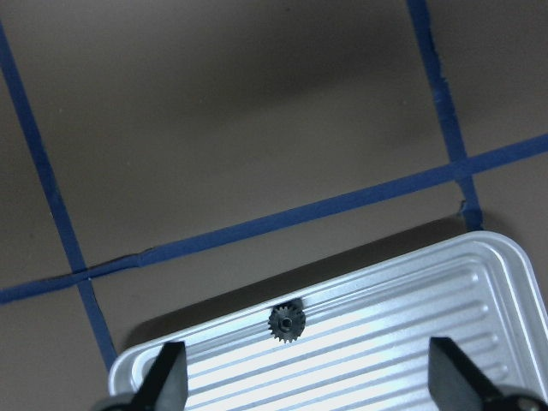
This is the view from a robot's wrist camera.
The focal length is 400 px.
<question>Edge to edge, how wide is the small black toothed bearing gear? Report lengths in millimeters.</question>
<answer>21 mm.</answer>
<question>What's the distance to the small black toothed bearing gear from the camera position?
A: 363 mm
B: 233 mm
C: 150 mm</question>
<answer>B</answer>
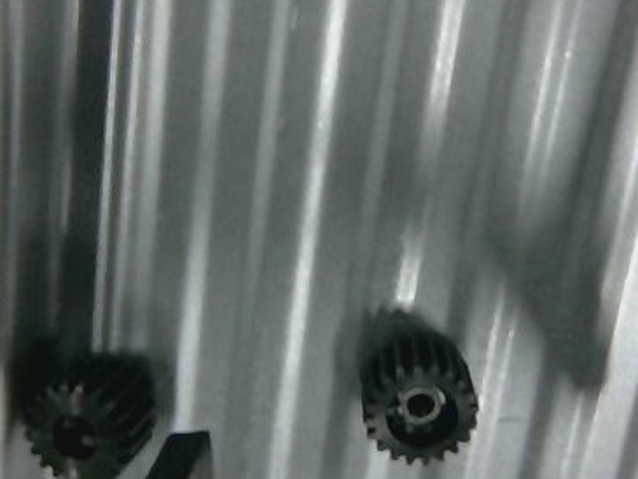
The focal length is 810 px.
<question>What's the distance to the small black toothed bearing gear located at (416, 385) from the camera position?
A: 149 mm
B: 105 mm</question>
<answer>A</answer>
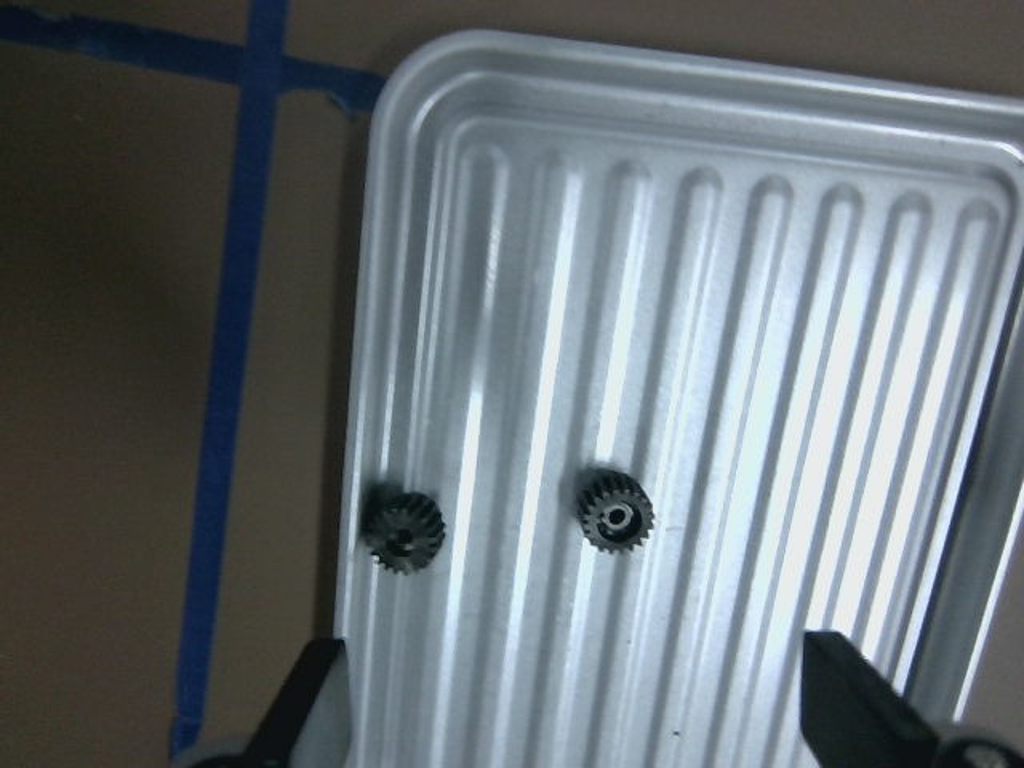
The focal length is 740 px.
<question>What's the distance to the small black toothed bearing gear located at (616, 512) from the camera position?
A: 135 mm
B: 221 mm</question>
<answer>B</answer>
